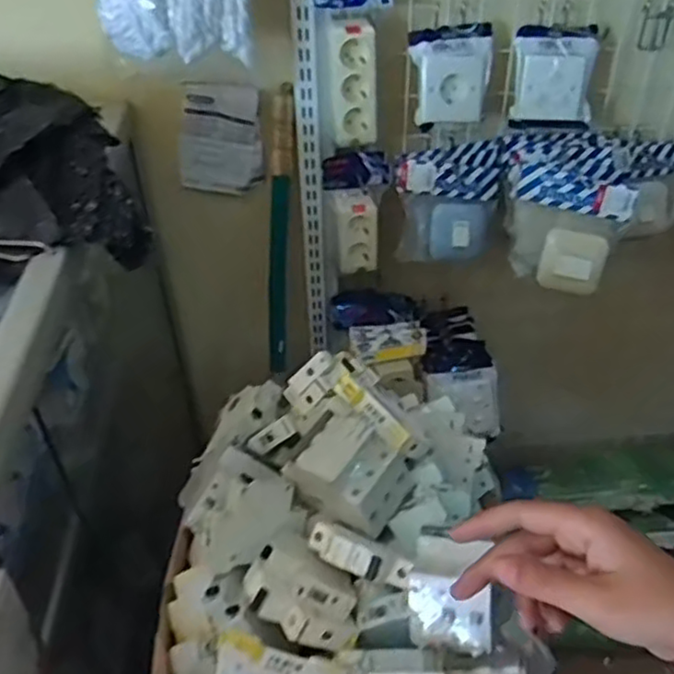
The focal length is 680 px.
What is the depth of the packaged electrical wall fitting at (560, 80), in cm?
98.4
